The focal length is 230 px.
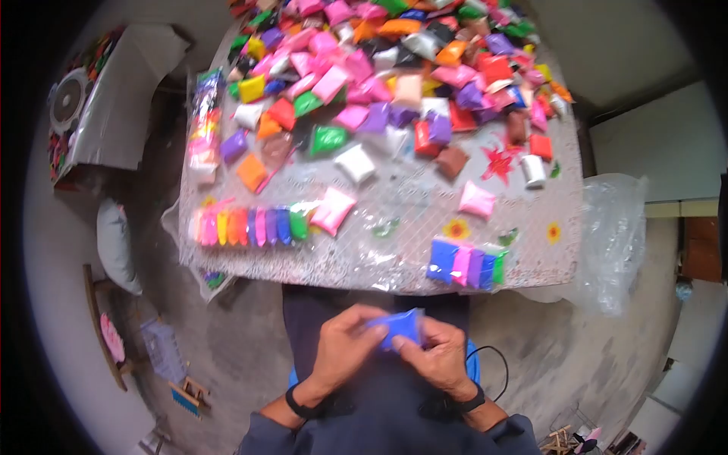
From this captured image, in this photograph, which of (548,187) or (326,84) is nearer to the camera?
(326,84)

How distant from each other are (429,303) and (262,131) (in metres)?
0.479

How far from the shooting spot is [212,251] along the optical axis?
384 mm

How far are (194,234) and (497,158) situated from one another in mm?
588

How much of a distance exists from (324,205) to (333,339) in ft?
0.689

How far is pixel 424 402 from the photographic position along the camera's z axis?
287 millimetres

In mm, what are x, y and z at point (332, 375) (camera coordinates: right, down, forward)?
(-58, 181, 242)

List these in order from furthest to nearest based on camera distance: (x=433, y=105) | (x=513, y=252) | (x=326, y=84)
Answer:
(x=513, y=252), (x=433, y=105), (x=326, y=84)

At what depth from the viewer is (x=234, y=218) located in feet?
1.122

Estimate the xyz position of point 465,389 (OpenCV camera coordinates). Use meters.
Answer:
(0.119, 0.223, 0.251)

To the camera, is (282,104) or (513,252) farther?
(513,252)

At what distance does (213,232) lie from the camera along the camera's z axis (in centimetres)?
34.1

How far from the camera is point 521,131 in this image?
0.375m

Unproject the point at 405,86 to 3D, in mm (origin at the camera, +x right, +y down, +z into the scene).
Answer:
(41, -233, 333)

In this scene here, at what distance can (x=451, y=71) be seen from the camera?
314 millimetres

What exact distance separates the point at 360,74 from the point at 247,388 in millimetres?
1536

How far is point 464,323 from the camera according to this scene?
1.562ft

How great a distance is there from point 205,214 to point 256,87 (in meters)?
0.260

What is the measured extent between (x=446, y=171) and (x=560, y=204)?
0.285m

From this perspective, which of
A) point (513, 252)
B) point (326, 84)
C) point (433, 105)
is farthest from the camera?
point (513, 252)

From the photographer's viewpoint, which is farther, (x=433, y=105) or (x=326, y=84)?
(x=433, y=105)

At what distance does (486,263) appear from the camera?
355 millimetres

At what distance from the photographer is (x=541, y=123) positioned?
370mm
